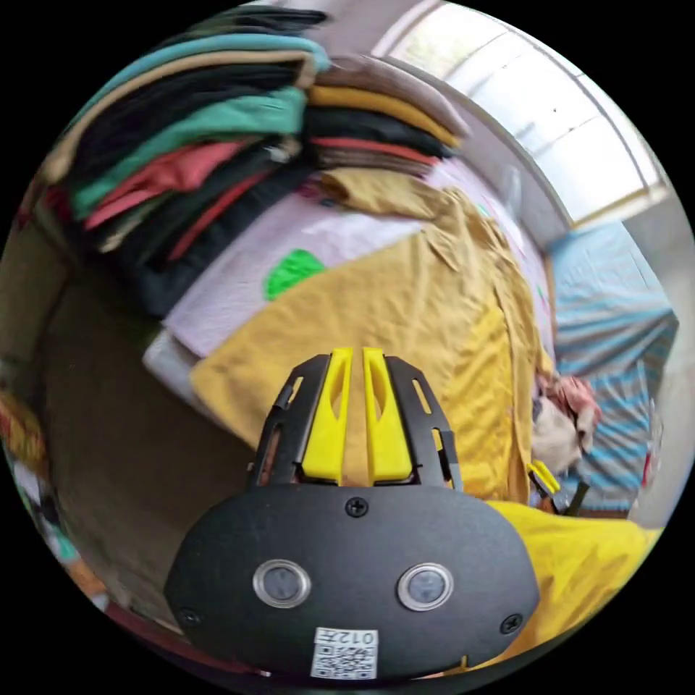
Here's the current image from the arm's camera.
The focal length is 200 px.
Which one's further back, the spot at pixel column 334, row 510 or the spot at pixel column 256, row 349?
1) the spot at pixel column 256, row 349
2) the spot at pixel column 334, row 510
1

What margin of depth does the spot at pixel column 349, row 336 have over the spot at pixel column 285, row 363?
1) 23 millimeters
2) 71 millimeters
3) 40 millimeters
3

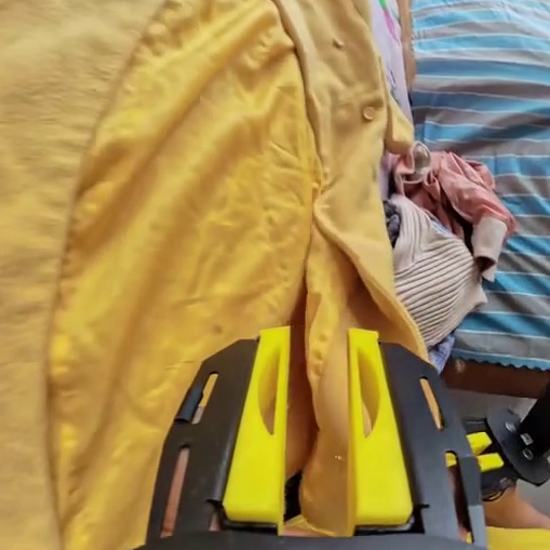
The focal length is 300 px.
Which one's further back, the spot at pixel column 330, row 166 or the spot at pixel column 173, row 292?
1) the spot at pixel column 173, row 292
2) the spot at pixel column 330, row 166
2

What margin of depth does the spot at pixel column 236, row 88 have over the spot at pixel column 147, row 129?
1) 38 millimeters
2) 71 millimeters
2

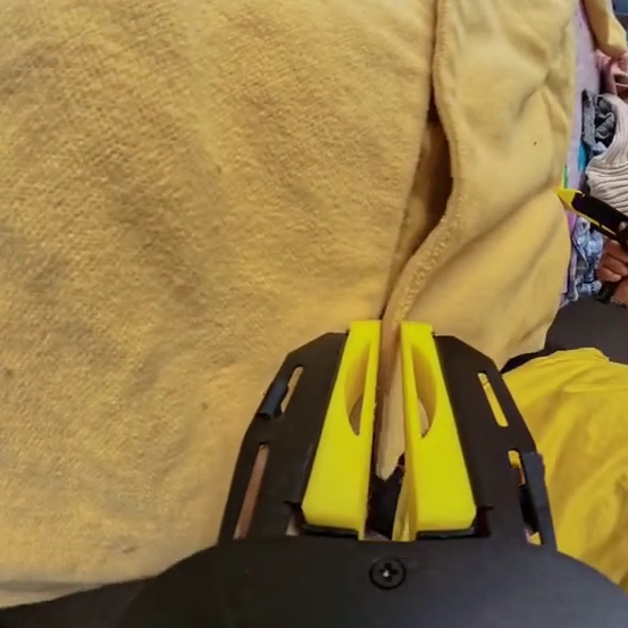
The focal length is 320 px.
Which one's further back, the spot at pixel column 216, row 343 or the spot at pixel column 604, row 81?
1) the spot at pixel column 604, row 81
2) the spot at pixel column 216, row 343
1

